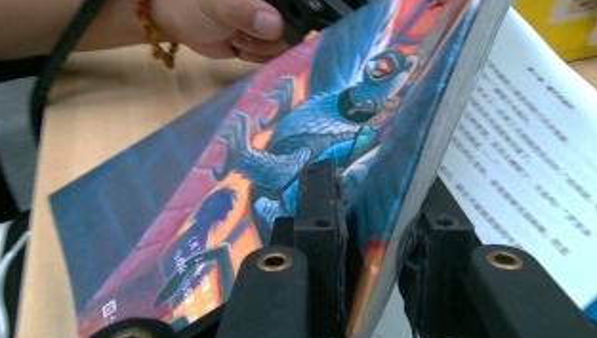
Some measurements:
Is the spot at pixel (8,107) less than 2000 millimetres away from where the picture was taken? yes
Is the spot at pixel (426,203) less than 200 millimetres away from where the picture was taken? yes
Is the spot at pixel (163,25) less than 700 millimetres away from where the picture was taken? yes
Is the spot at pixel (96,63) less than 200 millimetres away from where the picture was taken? no
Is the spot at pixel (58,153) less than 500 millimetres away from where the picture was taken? yes
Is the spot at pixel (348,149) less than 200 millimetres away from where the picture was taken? yes
